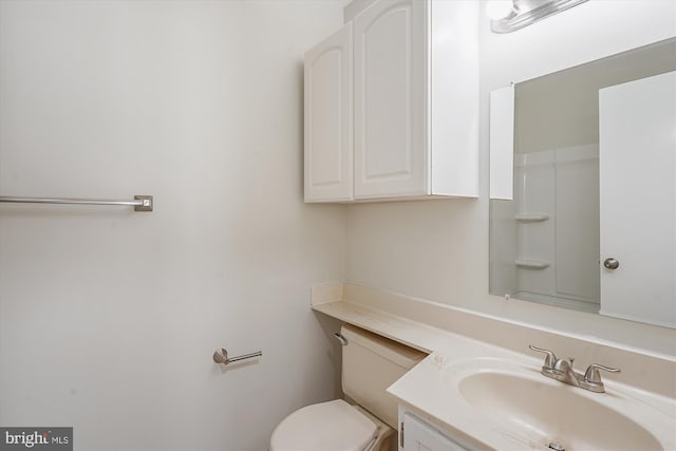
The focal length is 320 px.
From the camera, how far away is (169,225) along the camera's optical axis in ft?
4.26

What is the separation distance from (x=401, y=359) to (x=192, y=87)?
1394 mm

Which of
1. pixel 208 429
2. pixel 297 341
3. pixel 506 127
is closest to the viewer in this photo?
pixel 506 127

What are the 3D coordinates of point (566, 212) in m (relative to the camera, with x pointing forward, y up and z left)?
(1.01, 0.04, -0.72)

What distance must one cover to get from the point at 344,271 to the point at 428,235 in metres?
0.61

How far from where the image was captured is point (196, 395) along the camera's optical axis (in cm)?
137

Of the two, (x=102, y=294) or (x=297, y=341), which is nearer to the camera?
(x=102, y=294)

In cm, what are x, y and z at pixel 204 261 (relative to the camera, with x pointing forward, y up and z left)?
(137, -15, 57)

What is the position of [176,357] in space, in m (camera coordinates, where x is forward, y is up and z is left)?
(1.32, -0.55, 0.67)

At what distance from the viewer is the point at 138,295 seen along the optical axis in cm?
124

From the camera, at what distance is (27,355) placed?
1.07m

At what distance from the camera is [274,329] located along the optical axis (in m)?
1.58

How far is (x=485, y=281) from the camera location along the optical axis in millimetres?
1211

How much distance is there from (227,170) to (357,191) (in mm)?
598

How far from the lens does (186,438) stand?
134cm

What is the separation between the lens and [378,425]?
1.31 metres

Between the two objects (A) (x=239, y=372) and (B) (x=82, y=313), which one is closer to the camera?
(B) (x=82, y=313)

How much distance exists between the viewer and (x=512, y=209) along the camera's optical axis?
3.72 feet

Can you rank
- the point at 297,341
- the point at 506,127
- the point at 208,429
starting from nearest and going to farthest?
1. the point at 506,127
2. the point at 208,429
3. the point at 297,341

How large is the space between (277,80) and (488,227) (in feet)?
3.88

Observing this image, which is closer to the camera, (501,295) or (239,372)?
(501,295)

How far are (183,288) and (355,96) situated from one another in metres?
1.06

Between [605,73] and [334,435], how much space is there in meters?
1.52
